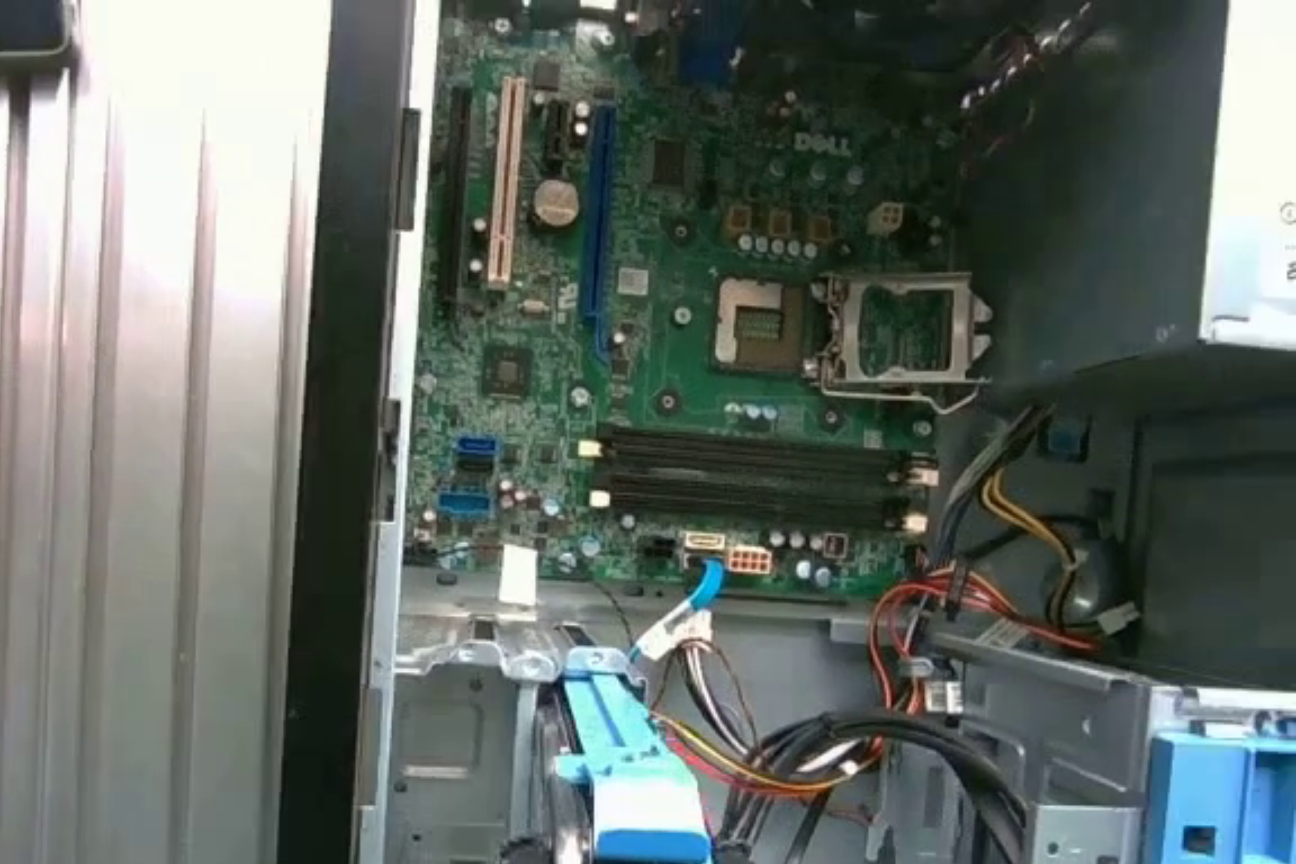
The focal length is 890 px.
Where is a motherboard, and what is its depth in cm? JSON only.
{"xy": [658, 230], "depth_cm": 39.8}
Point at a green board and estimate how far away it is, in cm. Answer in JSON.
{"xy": [813, 151], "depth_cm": 40.3}
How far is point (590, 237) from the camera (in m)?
0.394
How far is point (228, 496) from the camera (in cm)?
40.1
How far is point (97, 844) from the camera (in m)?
0.401
